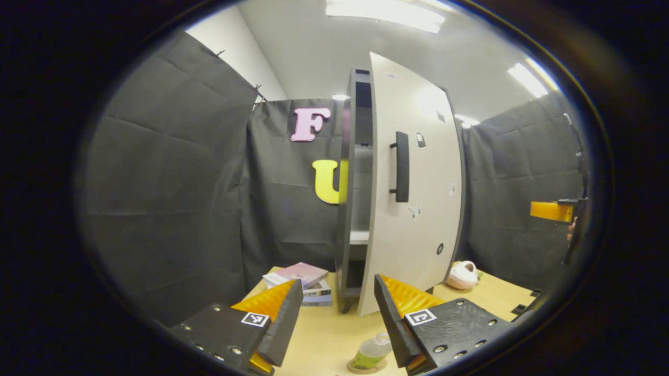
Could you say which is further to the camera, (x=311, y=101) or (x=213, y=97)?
(x=311, y=101)

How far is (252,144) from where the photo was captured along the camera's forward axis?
1.086 m

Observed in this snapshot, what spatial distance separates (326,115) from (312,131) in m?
0.195

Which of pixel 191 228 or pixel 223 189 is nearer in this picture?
pixel 191 228

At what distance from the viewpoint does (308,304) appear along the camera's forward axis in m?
0.487

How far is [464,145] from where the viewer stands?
42.08 inches

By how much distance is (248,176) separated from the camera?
1070 mm

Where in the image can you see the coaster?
[367, 371]

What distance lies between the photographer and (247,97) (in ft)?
3.457

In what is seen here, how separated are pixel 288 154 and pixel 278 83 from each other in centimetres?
232.2

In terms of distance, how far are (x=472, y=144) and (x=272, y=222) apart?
1729 millimetres

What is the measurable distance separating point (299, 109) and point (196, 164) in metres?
0.927

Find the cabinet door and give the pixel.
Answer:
[413, 187]

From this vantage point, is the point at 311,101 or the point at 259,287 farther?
the point at 311,101

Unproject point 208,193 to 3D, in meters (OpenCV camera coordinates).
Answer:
(-0.686, 0.034, 0.734)

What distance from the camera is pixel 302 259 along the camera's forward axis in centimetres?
98.3

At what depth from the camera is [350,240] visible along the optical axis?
44.3 cm

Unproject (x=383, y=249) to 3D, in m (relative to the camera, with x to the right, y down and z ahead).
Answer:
(0.080, 0.113, 0.248)

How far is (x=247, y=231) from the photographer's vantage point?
99.9 cm
